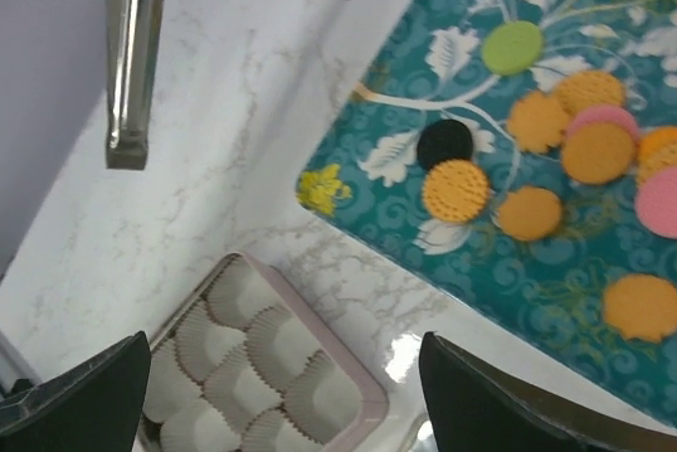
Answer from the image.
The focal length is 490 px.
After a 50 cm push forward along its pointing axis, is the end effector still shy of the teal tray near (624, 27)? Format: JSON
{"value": false}

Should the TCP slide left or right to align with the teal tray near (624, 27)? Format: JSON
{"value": "right"}

